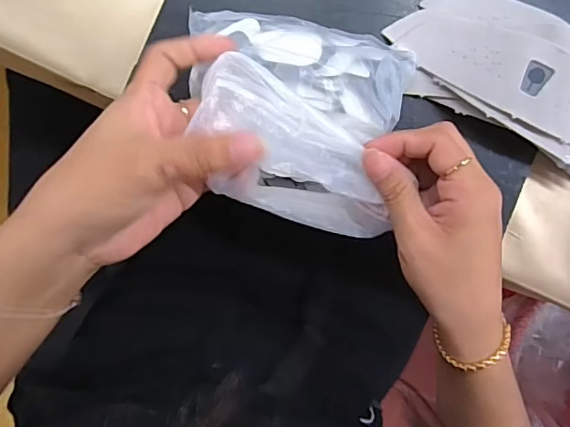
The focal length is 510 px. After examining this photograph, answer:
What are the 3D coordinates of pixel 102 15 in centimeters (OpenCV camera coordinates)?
(-13.2, -14.6, 36.7)

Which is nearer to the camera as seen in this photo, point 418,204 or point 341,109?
point 418,204

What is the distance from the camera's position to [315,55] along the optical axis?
11.67 inches

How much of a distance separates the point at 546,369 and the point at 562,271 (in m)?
0.666

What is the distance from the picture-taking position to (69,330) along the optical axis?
1.466 ft

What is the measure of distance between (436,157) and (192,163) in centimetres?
12.9

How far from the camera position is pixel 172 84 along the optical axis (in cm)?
28.4

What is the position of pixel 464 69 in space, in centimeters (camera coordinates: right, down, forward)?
(12.8, -10.3, 33.9)

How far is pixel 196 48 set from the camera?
285 mm

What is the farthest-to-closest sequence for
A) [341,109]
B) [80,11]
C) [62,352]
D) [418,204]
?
[62,352] → [80,11] → [341,109] → [418,204]

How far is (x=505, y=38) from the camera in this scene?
327 mm

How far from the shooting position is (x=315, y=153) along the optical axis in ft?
0.929

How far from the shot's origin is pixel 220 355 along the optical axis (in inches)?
16.54

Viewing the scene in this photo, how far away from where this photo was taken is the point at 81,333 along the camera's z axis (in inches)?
17.59

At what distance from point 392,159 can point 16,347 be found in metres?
0.220

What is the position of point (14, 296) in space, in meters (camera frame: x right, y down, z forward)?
(-0.126, 0.037, 0.261)

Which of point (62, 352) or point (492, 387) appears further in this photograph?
point (62, 352)

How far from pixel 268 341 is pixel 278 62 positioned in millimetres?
246

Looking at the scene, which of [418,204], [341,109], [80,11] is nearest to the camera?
[418,204]

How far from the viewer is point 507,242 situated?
1.350 feet

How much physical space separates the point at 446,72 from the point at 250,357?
0.877 feet
